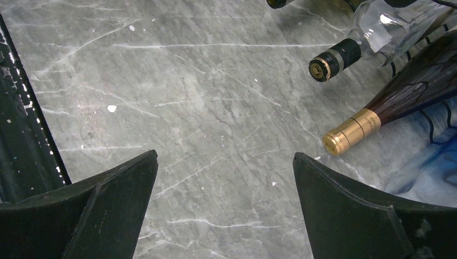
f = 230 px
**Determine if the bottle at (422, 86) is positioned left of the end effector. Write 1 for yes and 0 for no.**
0

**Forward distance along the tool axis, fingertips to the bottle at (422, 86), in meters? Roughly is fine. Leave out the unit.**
0.13

